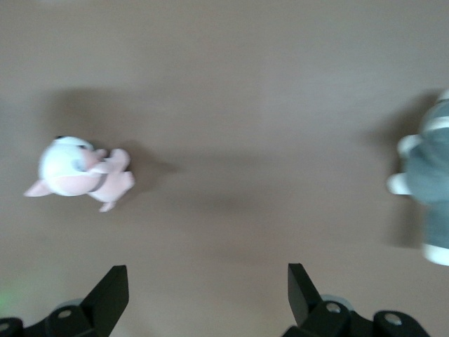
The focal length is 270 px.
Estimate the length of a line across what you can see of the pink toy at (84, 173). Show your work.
True span ≈ 19.1 cm
Edge pixels: (39, 164), (133, 184)
Span in pixels = √((133 - 39)² + (184 - 164)²) = 96 px
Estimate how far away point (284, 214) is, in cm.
56.6
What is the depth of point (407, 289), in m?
0.532
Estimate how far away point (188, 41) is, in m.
0.553
